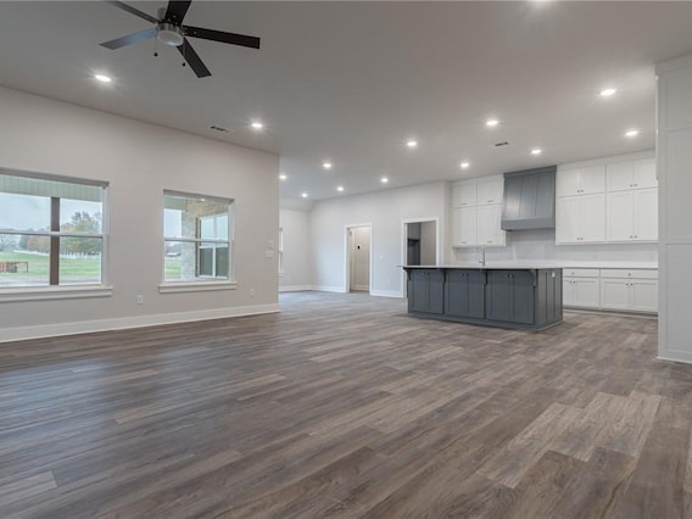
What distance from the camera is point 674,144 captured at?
11.7 ft

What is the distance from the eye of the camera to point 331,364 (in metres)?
3.59

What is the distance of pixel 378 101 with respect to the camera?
4.84m

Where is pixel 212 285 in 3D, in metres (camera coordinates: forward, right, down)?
(6.44, -2.23, 0.44)

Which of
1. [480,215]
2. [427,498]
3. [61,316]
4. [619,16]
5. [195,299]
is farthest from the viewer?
[480,215]

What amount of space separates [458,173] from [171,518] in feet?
27.7

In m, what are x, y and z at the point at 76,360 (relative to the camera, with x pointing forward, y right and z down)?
(3.83, -2.66, 0.99)

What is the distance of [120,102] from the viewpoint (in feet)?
16.5

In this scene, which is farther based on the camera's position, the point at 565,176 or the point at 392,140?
the point at 565,176

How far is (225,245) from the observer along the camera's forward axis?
22.1 ft

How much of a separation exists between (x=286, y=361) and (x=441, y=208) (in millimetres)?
6710

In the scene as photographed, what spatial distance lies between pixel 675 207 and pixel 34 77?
22.7 feet

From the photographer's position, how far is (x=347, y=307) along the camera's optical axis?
793 centimetres

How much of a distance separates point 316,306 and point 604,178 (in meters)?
6.30

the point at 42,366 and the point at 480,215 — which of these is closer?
the point at 42,366

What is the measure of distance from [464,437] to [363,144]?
5439 mm

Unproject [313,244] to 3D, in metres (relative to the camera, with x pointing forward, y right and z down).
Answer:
(12.48, -1.05, -0.50)

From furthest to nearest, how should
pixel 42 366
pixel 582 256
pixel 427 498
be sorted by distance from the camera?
pixel 582 256 > pixel 42 366 > pixel 427 498

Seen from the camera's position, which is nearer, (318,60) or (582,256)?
(318,60)

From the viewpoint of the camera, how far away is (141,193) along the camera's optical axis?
18.7ft

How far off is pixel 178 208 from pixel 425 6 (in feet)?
16.0

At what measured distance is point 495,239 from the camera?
28.3 ft

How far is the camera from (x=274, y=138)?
20.7 ft
